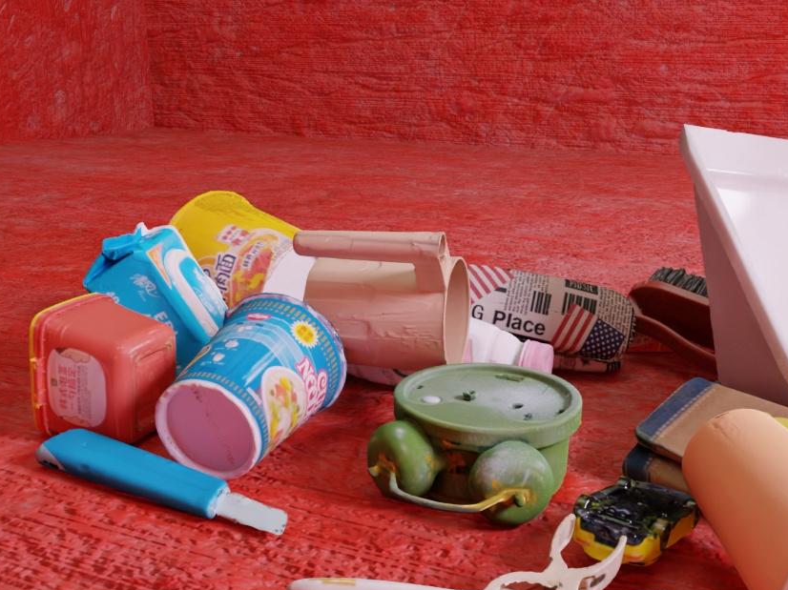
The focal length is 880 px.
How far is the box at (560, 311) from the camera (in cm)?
73.3
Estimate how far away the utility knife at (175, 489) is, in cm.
52.0
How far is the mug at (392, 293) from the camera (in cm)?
61.2
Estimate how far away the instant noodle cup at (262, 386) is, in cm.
57.1
